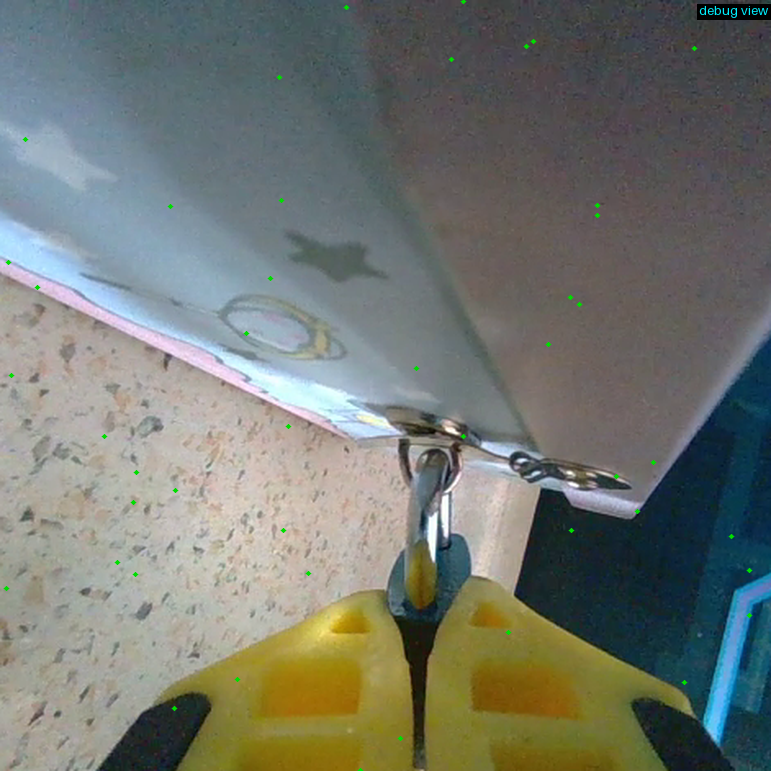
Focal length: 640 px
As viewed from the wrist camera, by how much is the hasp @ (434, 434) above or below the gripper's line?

Up: 23 millimeters

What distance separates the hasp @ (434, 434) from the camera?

About 98 millimeters

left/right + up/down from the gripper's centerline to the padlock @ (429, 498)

Right: 2 millimeters, up: 18 millimeters

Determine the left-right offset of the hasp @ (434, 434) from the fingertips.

Right: 2 millimeters

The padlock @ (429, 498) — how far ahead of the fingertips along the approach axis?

About 7 millimeters

